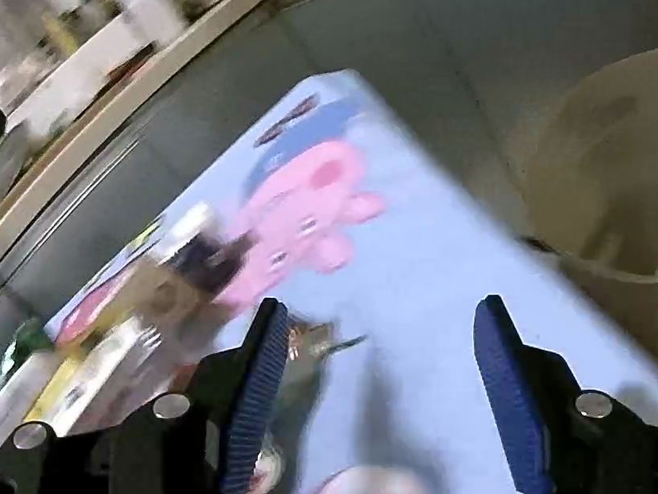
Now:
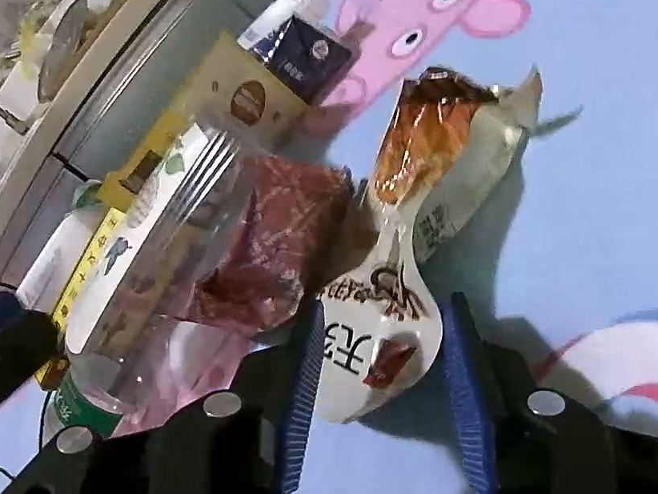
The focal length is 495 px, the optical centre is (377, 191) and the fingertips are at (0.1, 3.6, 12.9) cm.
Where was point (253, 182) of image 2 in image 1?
[168, 359]
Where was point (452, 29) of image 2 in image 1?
[304, 257]
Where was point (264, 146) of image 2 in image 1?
[175, 328]
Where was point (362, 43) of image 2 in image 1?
[247, 253]
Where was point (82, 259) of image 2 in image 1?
[42, 392]
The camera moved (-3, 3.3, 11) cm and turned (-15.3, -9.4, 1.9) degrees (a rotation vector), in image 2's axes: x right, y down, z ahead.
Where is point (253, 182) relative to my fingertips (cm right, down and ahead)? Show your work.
Match in image 1: (168, 359)
Lens distortion: too large to triangulate
Depth by eye: about 18.2 cm
Right of the camera: about -4.7 cm
Down from the camera: about -0.4 cm
From the fingertips = (right, down, depth) - fingertips = (-4.7, -0.4, 18.2) - (0.1, 3.6, 12.9) = (-4.8, -4.0, 5.3) cm
If I closed now, would that point be between the fingertips? no
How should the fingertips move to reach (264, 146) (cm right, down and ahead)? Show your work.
Match in image 1: (175, 328)
Lens distortion: too large to triangulate
Depth by eye: about 25.6 cm
Right of the camera = (x - centre x) * depth / focal length = (264 - 377) * 25.6 / 495 = -5.8 cm
Down from the camera = (y - centre y) * depth / focal length = (146 - 191) * 25.6 / 495 = -2.3 cm
From the fingertips = (right, down, depth) - fingertips = (-5.8, -2.3, 25.6) - (0.1, 3.6, 12.9) = (-5.9, -5.9, 12.7) cm
If I closed now, would that point be between the fingertips? no
